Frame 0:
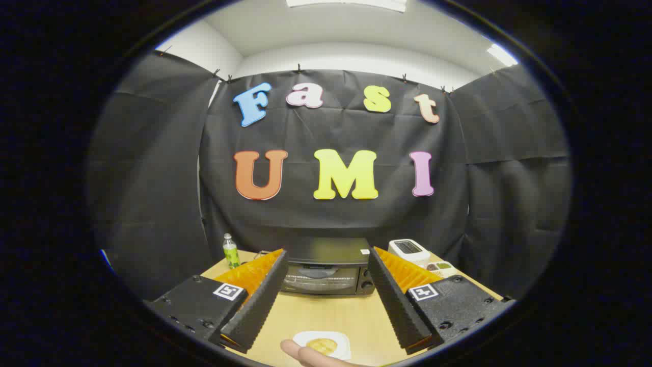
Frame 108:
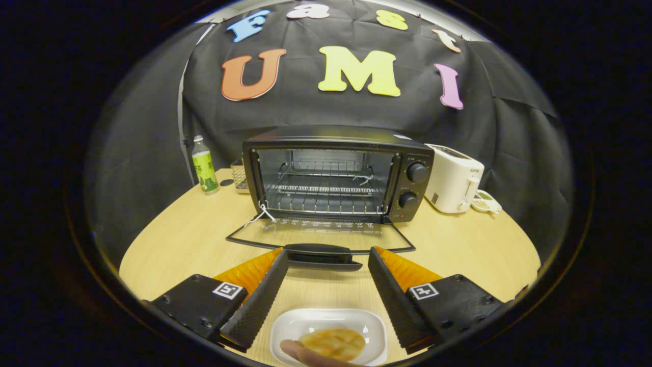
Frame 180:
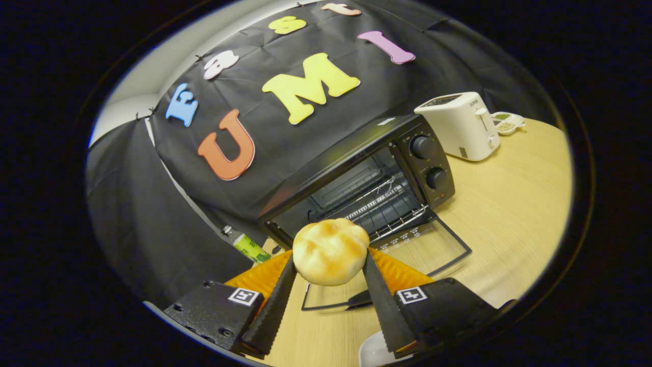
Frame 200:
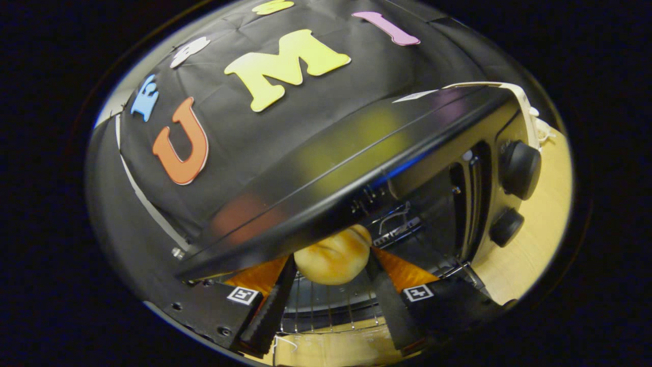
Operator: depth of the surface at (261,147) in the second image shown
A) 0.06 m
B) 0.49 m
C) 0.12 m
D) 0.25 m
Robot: D)
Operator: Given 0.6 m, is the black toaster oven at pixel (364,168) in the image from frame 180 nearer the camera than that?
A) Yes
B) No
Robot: A)
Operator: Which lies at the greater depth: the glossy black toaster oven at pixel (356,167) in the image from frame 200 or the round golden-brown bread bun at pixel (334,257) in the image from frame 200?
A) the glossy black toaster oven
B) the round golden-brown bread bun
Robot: B)
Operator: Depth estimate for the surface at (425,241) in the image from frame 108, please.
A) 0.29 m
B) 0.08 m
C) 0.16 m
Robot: A)
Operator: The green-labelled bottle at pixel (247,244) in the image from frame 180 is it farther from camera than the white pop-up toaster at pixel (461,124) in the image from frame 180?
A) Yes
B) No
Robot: A)
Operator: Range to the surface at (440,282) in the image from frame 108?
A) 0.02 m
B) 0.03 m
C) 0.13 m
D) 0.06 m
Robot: D)
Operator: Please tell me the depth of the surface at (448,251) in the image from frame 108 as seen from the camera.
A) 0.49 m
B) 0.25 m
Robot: B)
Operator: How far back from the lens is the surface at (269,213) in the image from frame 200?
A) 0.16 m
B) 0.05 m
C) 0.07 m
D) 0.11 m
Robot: C)
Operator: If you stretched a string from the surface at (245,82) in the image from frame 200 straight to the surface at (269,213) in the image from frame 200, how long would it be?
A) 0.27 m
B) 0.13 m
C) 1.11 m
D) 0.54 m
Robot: D)
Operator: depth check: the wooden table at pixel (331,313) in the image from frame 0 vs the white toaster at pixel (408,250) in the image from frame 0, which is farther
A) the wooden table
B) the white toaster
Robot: B)
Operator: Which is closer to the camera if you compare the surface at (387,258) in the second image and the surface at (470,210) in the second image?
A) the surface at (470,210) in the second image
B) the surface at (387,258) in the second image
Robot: B)
